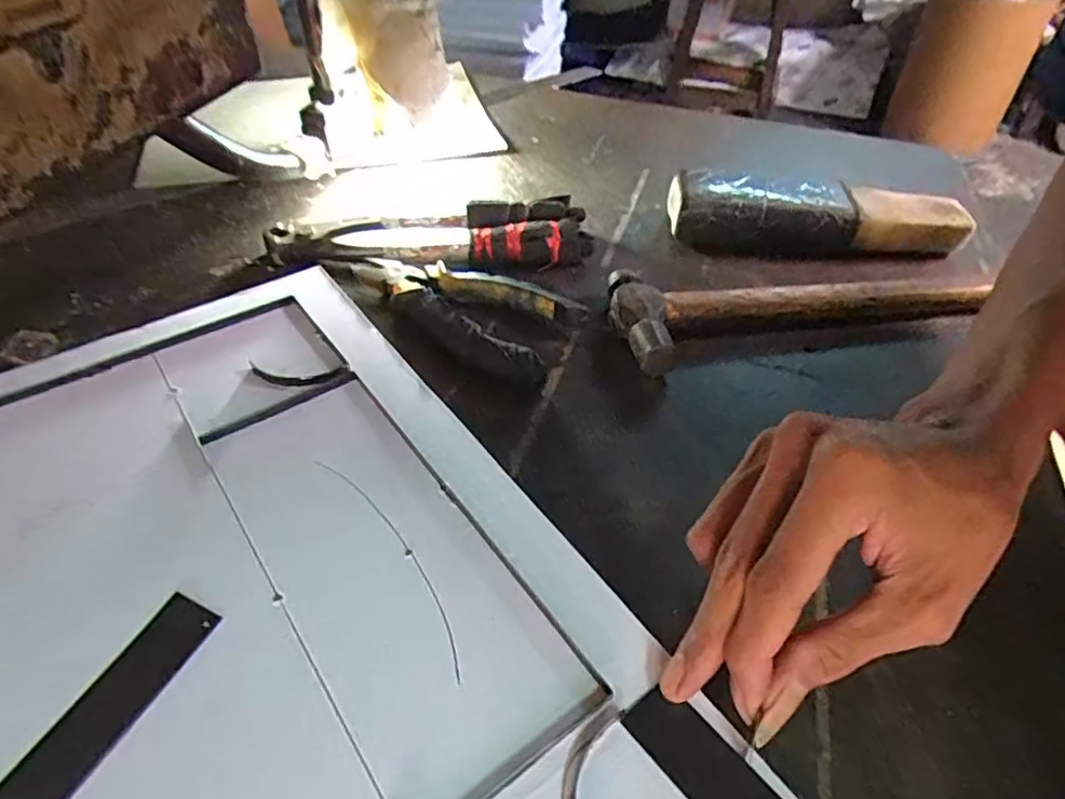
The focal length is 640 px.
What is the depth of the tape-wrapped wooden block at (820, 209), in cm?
47.0
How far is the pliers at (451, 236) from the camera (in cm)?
43.8
